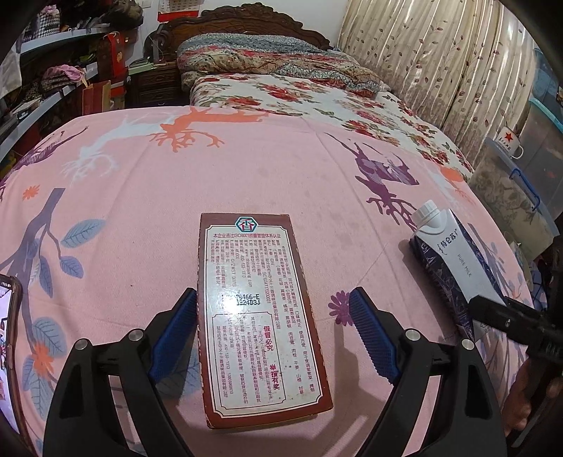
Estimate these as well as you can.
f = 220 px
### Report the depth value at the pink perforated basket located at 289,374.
not in frame

### Give the pixel coordinates of any box.
262,316

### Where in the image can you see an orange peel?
not found

### Tell me if pixel 314,306 is beyond 0.1 metres from the camera.
yes

